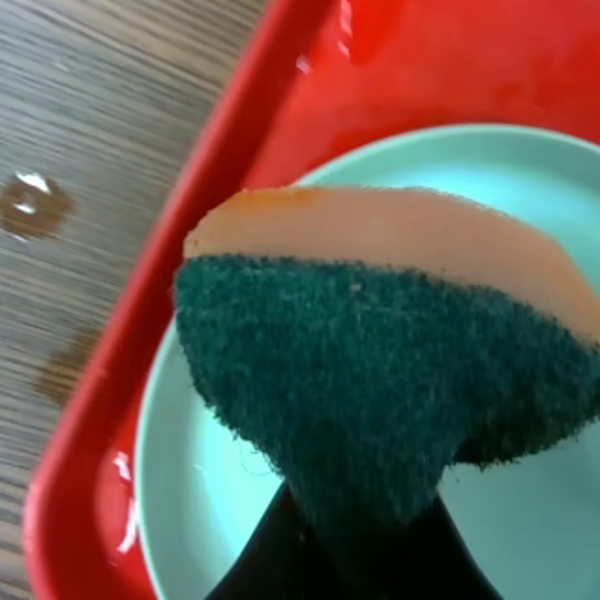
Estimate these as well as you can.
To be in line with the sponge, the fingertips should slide 0.4cm to the right.
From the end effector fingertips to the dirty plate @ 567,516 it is 13.0cm.
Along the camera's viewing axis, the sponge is 6.8cm out.
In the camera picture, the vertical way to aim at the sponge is up.
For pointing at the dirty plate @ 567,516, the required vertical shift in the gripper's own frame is down.
